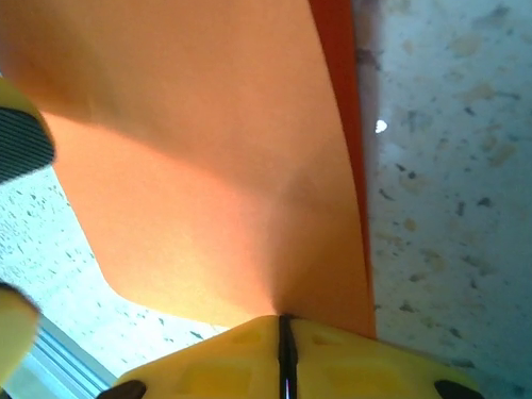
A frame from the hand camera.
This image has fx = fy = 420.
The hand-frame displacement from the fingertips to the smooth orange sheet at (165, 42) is 0.8 in left, 2.5 in up and 0.2 in forward.
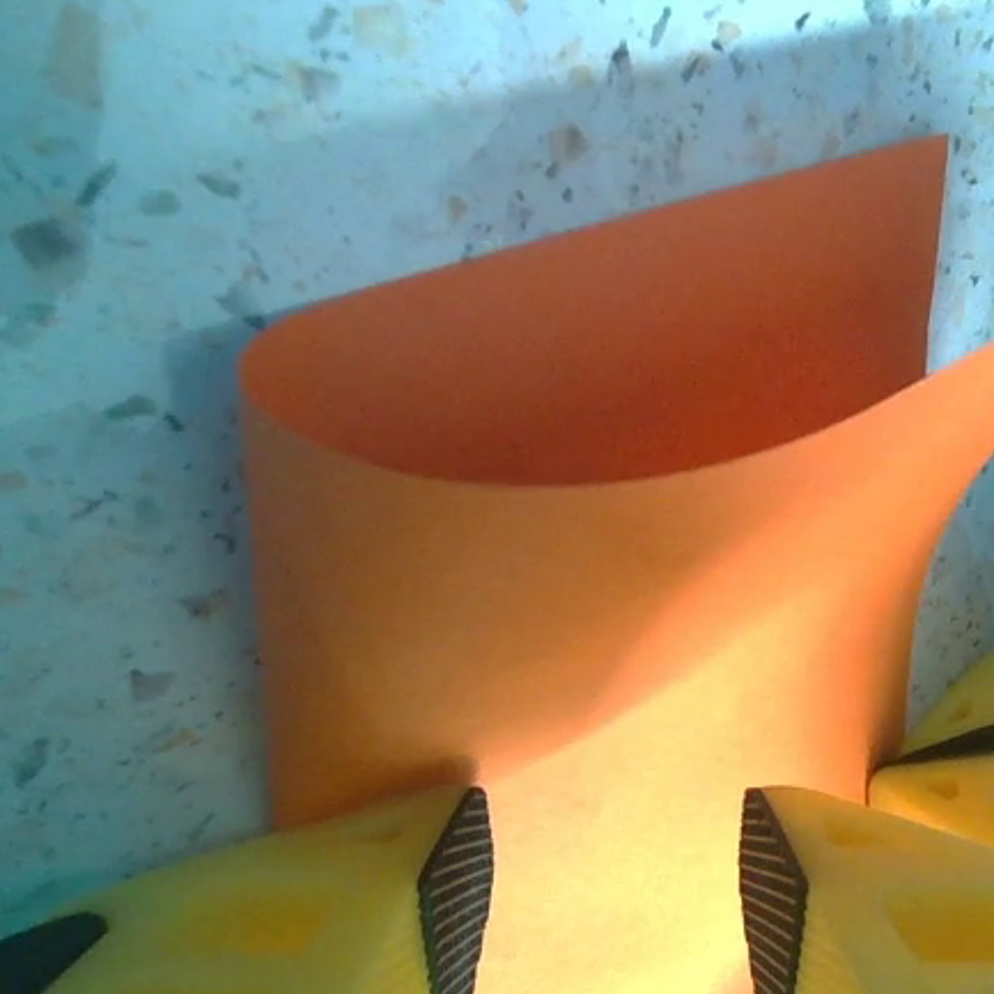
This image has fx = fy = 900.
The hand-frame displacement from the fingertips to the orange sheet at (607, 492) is 0.0 in left, 1.4 in up and 0.3 in forward.
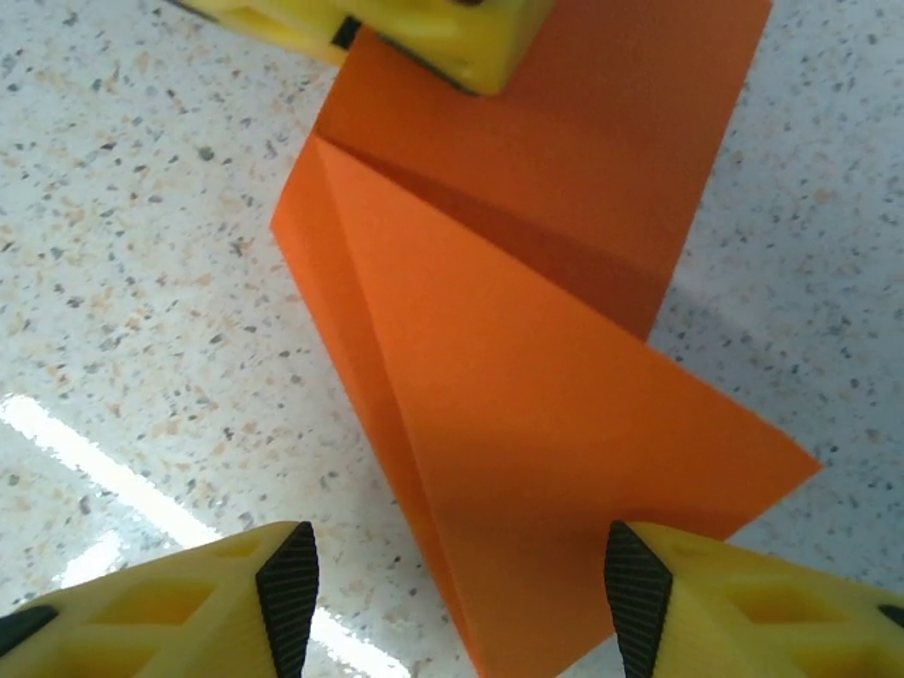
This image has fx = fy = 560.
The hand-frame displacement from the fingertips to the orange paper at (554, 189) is 0.8 in right, 1.9 in up and 2.4 in forward.
